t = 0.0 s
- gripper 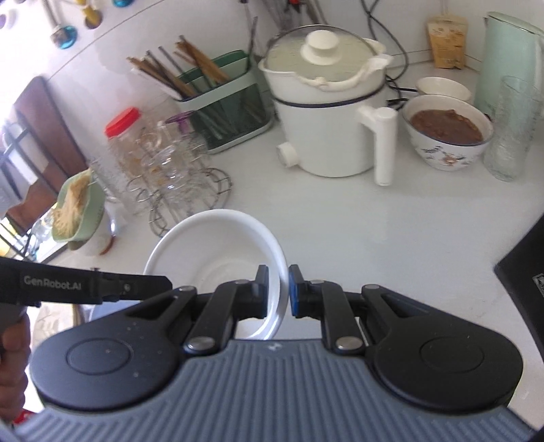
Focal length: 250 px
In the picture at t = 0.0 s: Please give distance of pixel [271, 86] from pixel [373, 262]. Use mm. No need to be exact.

~267 mm.

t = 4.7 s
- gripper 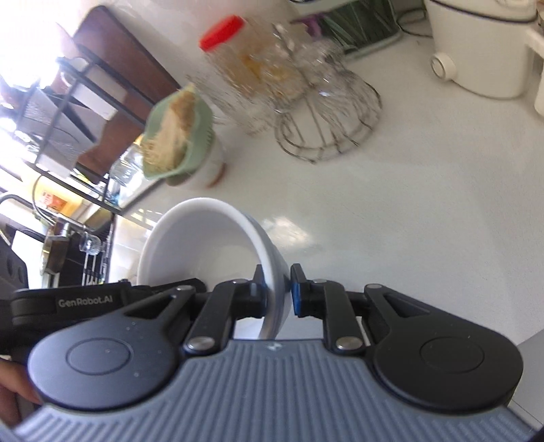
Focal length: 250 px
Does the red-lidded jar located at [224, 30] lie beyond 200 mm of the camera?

Yes.

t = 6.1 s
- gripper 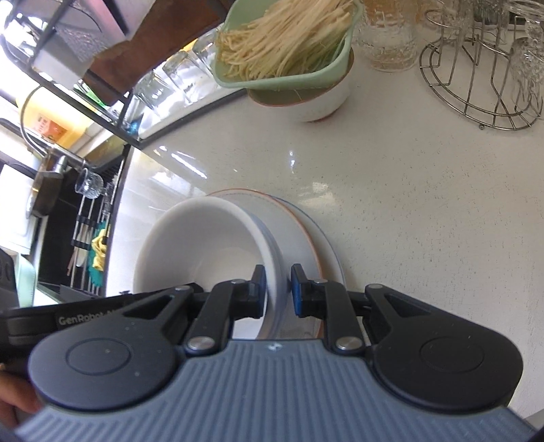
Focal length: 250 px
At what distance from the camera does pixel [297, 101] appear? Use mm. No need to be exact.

~205 mm.

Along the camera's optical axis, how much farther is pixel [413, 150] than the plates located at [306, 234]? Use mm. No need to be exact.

~38 mm.

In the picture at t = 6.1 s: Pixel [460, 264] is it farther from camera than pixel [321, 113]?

No.

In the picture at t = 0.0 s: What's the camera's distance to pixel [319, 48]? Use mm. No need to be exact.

~273 mm.

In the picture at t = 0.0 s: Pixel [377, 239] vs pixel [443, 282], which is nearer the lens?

Pixel [443, 282].

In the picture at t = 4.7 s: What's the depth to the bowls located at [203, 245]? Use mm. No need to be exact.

~182 mm.

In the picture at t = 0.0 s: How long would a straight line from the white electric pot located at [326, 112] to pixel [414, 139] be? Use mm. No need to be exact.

~147 mm.

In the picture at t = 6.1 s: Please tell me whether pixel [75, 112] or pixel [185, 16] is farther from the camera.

Pixel [75, 112].

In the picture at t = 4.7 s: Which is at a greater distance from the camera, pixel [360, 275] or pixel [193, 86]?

Pixel [193, 86].

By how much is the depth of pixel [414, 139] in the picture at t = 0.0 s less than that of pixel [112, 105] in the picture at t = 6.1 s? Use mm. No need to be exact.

100 mm.

